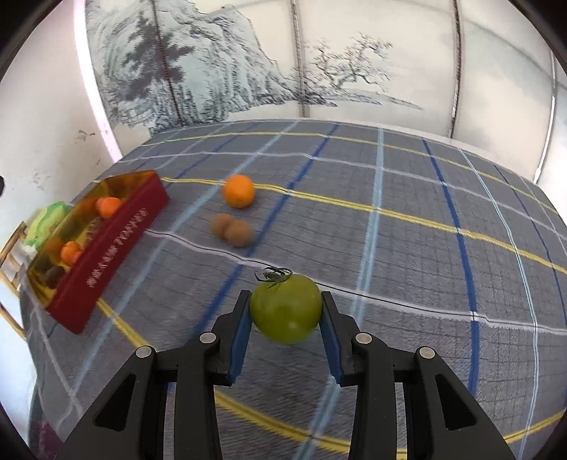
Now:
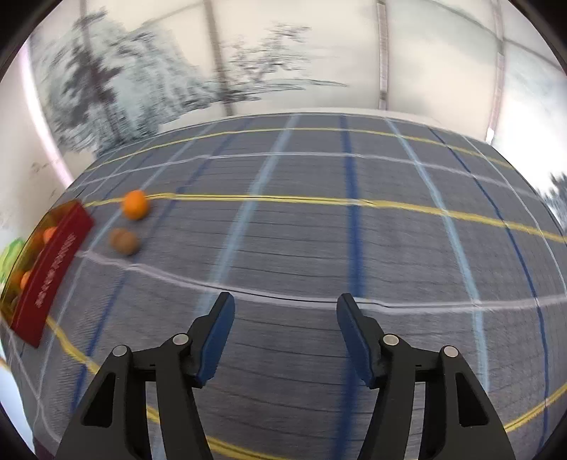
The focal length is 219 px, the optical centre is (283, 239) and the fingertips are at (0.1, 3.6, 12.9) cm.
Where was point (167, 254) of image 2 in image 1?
[296, 254]
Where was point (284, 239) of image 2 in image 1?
[415, 256]
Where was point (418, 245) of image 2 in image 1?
[502, 274]
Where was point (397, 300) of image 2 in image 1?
[494, 316]
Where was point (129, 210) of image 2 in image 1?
[234, 194]
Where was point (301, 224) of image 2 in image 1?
[424, 244]
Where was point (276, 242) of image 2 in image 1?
[410, 258]
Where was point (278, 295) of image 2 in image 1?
[421, 307]
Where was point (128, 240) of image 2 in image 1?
[242, 230]
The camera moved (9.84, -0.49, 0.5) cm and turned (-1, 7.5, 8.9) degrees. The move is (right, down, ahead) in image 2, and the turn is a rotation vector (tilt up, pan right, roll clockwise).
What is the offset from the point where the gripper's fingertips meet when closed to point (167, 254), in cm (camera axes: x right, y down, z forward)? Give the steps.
Same point in image 1: (296, 254)
Lens distortion: too large to triangulate
Depth ≈ 18.8 cm
Right of the camera ≈ -11.2 cm
Down from the camera ≈ 1.4 cm
From the fingertips = (right, down, depth) - fingertips = (-11.2, 1.4, 18.8) - (0.1, 3.6, 12.9) = (-11.3, -2.2, 5.9) cm
Between the fingers? no
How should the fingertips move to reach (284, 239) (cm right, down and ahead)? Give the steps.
Same point in image 1: (415, 256)
Lens distortion: too large to triangulate
Depth ≈ 18.6 cm
Right of the camera = (x - centre x) × depth / focal length = (284 - 283) × 18.6 / 219 = 0.1 cm
Down from the camera = (y - centre y) × depth / focal length = (239 - 239) × 18.6 / 219 = 0.0 cm
From the fingertips = (right, down, depth) - fingertips = (0.1, 0.0, 18.6) - (0.1, 3.6, 12.9) = (0.0, -3.6, 5.7) cm
Between the fingers? no
